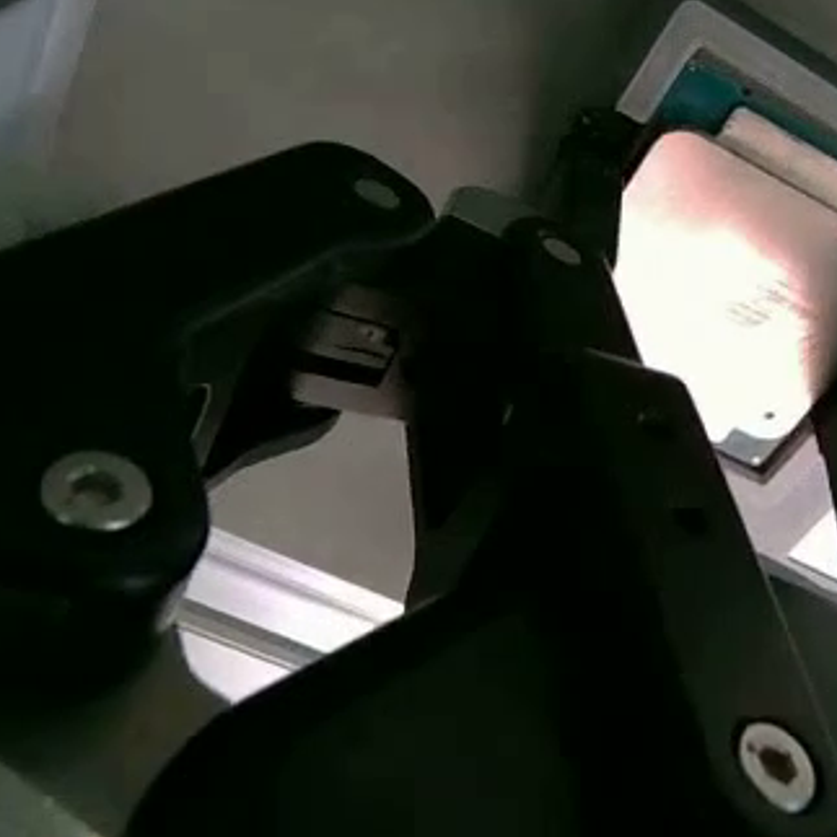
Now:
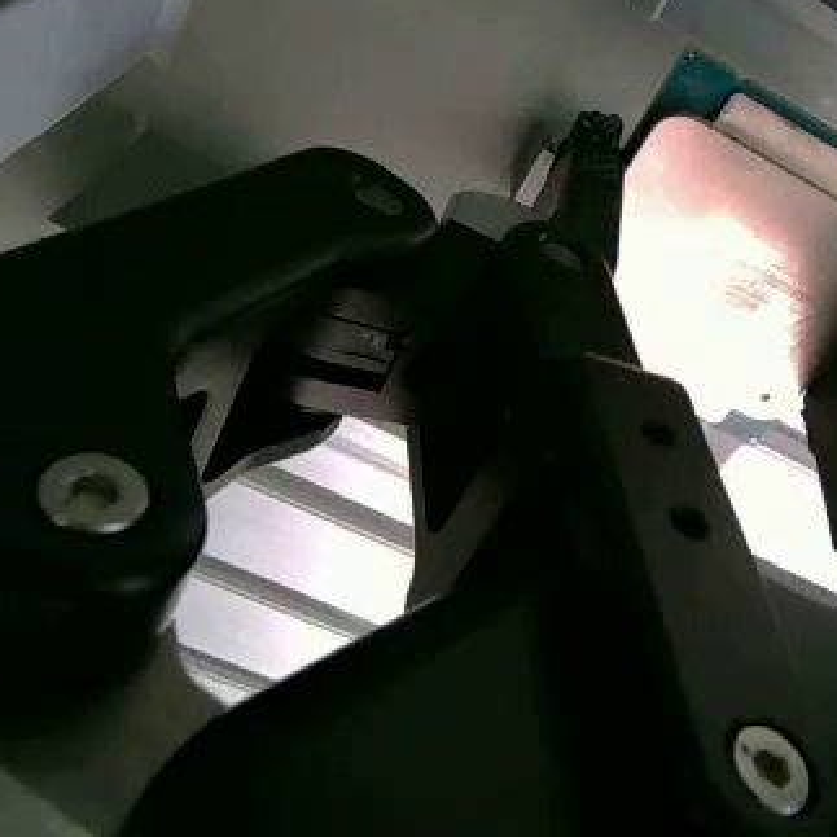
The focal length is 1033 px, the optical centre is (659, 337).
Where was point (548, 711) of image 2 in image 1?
on the gripper
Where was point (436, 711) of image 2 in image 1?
on the gripper
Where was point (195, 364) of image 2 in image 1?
on the gripper
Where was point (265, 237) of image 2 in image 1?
on the gripper
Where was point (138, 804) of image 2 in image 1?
on the gripper
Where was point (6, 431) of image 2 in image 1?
on the gripper
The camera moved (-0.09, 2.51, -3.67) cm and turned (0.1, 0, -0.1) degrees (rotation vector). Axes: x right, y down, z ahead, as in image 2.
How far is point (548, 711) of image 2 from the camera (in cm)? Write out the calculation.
Match in image 1: it moves with the camera, so can't triangulate
Depth by eye ≈ 6.9 cm
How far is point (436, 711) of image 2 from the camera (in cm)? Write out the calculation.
Match in image 1: it moves with the camera, so can't triangulate
Depth by eye ≈ 6.5 cm
